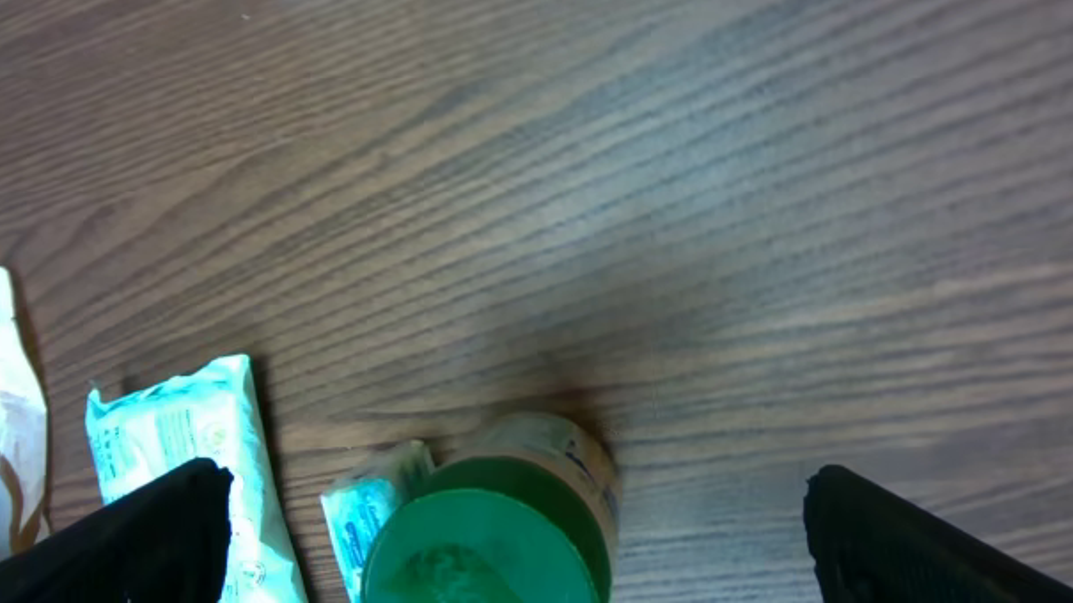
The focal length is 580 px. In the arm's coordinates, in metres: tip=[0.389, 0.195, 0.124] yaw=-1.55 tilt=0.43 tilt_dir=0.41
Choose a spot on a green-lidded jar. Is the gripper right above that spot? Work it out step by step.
Green-lidded jar: at (499, 538)
Going straight down, the gripper lands at: (593, 360)
Error right in the image: about -0.017 m
Error up in the image: about -0.032 m
Image right, in the arm's axes = (cos(yaw), sin(yaw)) = (cos(-1.55), sin(-1.55)) = (0.021, -1.000)
Image up, in the arm's axes = (-sin(yaw), cos(yaw)) = (1.000, 0.021)
Move = error right * image right + error up * image up = -0.017 * (0.021, -1.000) + (-0.032) * (1.000, 0.021) = (-0.032, 0.016) m
Goal = tip + move = (0.389, 0.195) + (-0.032, 0.016) = (0.357, 0.211) m
Distance to move = sqrt((-0.032)^2 + 0.016^2) = 0.036 m
Lined up (within 0.02 m)? 0.036 >= 0.02, so no
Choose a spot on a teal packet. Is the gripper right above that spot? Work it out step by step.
Teal packet: at (366, 495)
Going straight down, the gripper lands at: (593, 360)
Error right in the image: about -0.071 m
Error up in the image: about -0.040 m
Image right, in the arm's axes = (cos(yaw), sin(yaw)) = (cos(-1.55), sin(-1.55)) = (0.021, -1.000)
Image up, in the arm's axes = (-sin(yaw), cos(yaw)) = (1.000, 0.021)
Move = error right * image right + error up * image up = -0.071 * (0.021, -1.000) + (-0.040) * (1.000, 0.021) = (-0.041, 0.070) m
Goal = tip + move = (0.389, 0.195) + (-0.041, 0.070) = (0.348, 0.265) m
Distance to move = sqrt((-0.041)^2 + 0.070^2) = 0.081 m
Lined up (within 0.02 m)? 0.081 >= 0.02, so no
